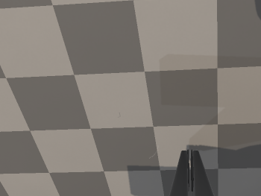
> Which is nearest the camera out of the spot at pixel (x=55, y=58) and the spot at pixel (x=68, y=136)? Reply in plain English.
Closer: the spot at pixel (x=55, y=58)
> Can you estimate how far the spot at pixel (x=97, y=117) is from the spot at pixel (x=115, y=176), in mm? Reply in plain English.
Close to 41 mm.
> The spot at pixel (x=41, y=66) — depth, in mm? Reply in plain English.
The depth is 142 mm.
> what depth is the spot at pixel (x=97, y=117) at
Give it in mm. Reply in plain English.
Close to 154 mm.
> When you look at this picture and think about how far things are from the camera, which would you say is nearer, the spot at pixel (x=111, y=36) or the spot at pixel (x=115, y=176)? Reply in plain English.
The closer one is the spot at pixel (x=111, y=36).
> What's the depth to the spot at pixel (x=18, y=51), in mm? Reply in plain English.
Looks like 139 mm.
